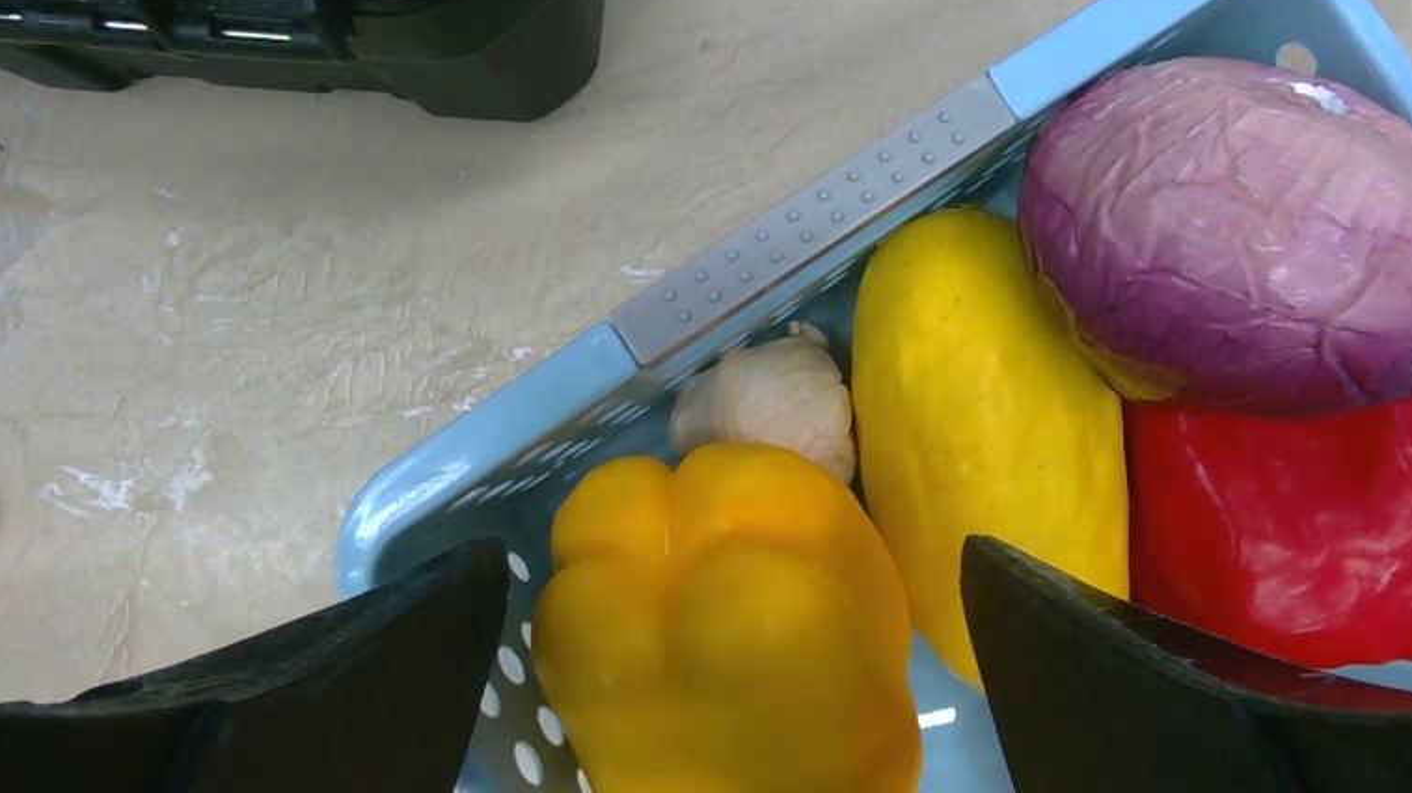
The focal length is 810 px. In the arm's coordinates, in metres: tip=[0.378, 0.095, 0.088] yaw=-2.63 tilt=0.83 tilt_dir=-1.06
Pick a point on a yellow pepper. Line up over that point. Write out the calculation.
Yellow pepper: pixel (736, 646)
Going straight down, the gripper lands at: (726, 555)
Offset right in the image ≈ 0.002 m
Offset up in the image ≈ -0.010 m
Image right, in the arm's axes = (cos(yaw), sin(yaw)) = (cos(-2.63), sin(-2.63)) = (-0.872, -0.490)
Image up, in the arm's axes = (-sin(yaw), cos(yaw)) = (0.490, -0.872)
Move = offset right × image right + offset up × image up = 0.002 × (-0.872, -0.490) + (-0.010) × (0.490, -0.872) = (-0.007, 0.008) m
Goal = tip + move = (0.378, 0.095) + (-0.007, 0.008) = (0.371, 0.103) m
Distance to move = √((-0.007)² + 0.008²) = 0.011 m
Already lined up (within 0.02 m)? 0.011 < 0.02, so yes
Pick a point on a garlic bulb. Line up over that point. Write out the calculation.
Garlic bulb: pixel (764, 404)
Going straight down, the gripper lands at: (726, 555)
Offset right in the image ≈ 0.008 m
Offset up in the image ≈ 0.027 m
Image right, in the arm's axes = (cos(yaw), sin(yaw)) = (cos(-2.63), sin(-2.63)) = (-0.872, -0.490)
Image up, in the arm's axes = (-sin(yaw), cos(yaw)) = (0.490, -0.872)
Move = offset right × image right + offset up × image up = 0.008 × (-0.872, -0.490) + 0.027 × (0.490, -0.872) = (0.006, -0.027) m
Goal = tip + move = (0.378, 0.095) + (0.006, -0.027) = (0.384, 0.068) m
Distance to move = √(0.006² + (-0.027)²) = 0.028 m
Already lined up (within 0.02 m)? 0.028 ≥ 0.02, so no
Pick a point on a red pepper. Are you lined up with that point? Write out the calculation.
Red pepper: pixel (1332, 535)
Going straight down, the gripper lands at: (726, 555)
Offset right in the image ≈ 0.120 m
Offset up in the image ≈ 0.000 m
Image right, in the arm's axes = (cos(yaw), sin(yaw)) = (cos(-2.63), sin(-2.63)) = (-0.872, -0.490)
Image up, in the arm's axes = (-sin(yaw), cos(yaw)) = (0.490, -0.872)
Move = offset right × image right + offset up × image up = 0.120 × (-0.872, -0.490) + 0.000 × (0.490, -0.872) = (-0.105, -0.059) m
Goal = tip + move = (0.378, 0.095) + (-0.105, -0.059) = (0.273, 0.036) m
Distance to move = √((-0.105)² + (-0.059)²) = 0.120 m
Lined up (within 0.02 m)? 0.120 ≥ 0.02, so no
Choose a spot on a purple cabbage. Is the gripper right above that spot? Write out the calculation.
Purple cabbage: pixel (1260, 235)
Going straight down, the gripper lands at: (726, 555)
Offset right in the image ≈ 0.078 m
Offset up in the image ≈ 0.049 m
Image right, in the arm's axes = (cos(yaw), sin(yaw)) = (cos(-2.63), sin(-2.63)) = (-0.872, -0.490)
Image up, in the arm's axes = (-sin(yaw), cos(yaw)) = (0.490, -0.872)
Move = offset right × image right + offset up × image up = 0.078 × (-0.872, -0.490) + 0.049 × (0.490, -0.872) = (-0.044, -0.081) m
Goal = tip + move = (0.378, 0.095) + (-0.044, -0.081) = (0.334, 0.014) m
Distance to move = √((-0.044)² + (-0.081)²) = 0.092 m
Lined up (within 0.02 m)? 0.092 ≥ 0.02, so no
